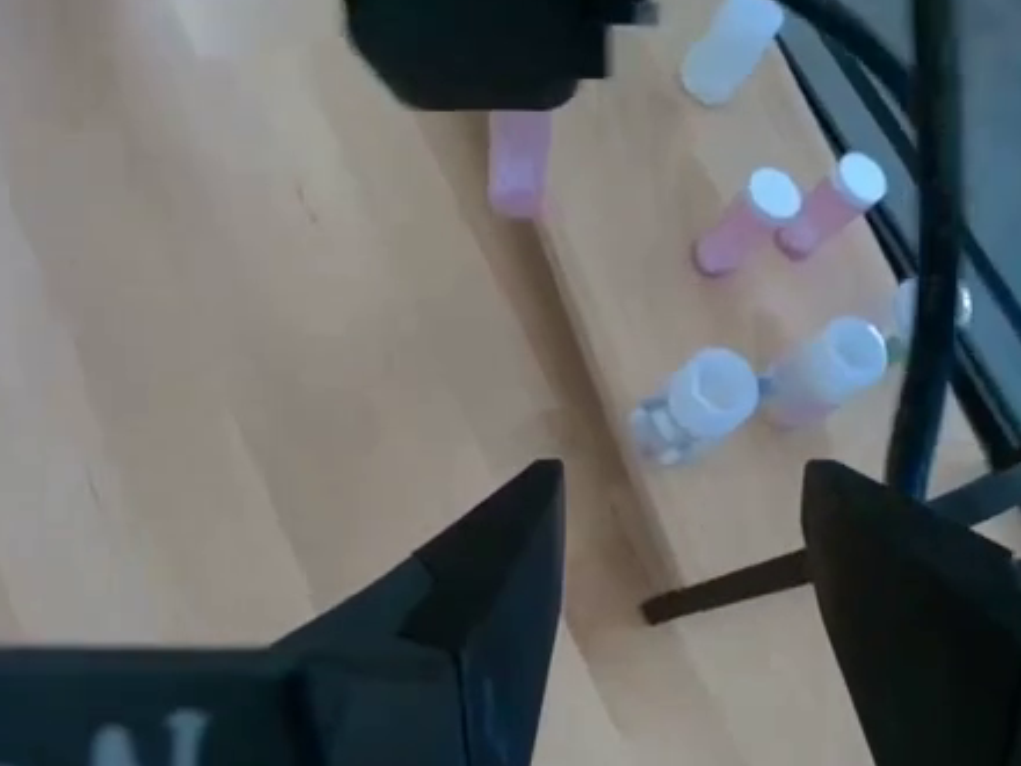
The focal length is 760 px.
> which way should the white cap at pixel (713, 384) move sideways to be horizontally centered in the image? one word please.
left
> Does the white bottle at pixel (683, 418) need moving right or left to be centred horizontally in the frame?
left
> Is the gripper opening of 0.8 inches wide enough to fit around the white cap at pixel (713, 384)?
no
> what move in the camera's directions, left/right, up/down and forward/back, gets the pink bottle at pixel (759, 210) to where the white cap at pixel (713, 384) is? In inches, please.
1.0 to the left, 3.0 down, 1.6 back
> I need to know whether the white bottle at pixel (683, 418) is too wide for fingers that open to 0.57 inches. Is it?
yes
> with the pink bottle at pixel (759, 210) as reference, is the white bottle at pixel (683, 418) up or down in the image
down
